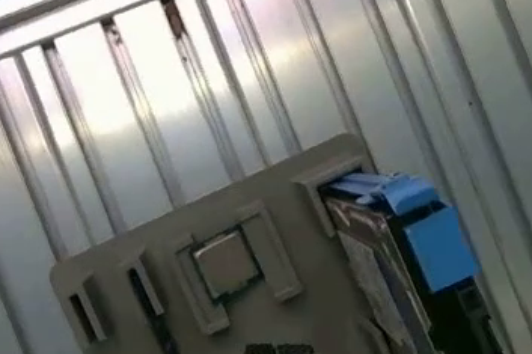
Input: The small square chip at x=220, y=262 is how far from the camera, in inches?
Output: About 14.0 in.
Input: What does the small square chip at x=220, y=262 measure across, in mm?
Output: About 32 mm.
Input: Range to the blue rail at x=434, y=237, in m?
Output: About 0.218 m.
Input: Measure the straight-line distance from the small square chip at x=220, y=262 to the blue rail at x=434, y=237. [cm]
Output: About 16.5 cm.
